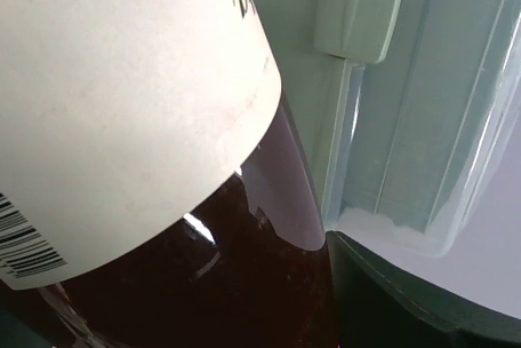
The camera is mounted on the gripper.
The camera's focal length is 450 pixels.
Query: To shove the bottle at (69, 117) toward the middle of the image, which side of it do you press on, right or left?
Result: left
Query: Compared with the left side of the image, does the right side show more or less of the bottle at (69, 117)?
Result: less
